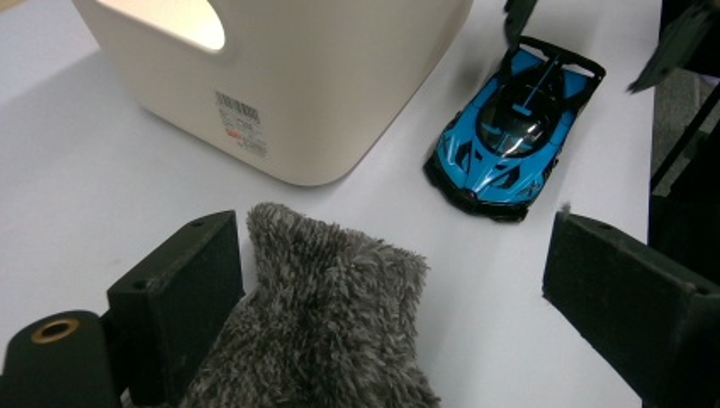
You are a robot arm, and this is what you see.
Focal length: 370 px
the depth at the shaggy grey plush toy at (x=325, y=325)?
10.7 cm.

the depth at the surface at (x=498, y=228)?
21.6 cm.

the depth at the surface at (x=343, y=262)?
11.3 cm.

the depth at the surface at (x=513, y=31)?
21.0 cm.

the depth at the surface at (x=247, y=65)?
14.7 cm.

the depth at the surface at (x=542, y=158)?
21.8 cm.

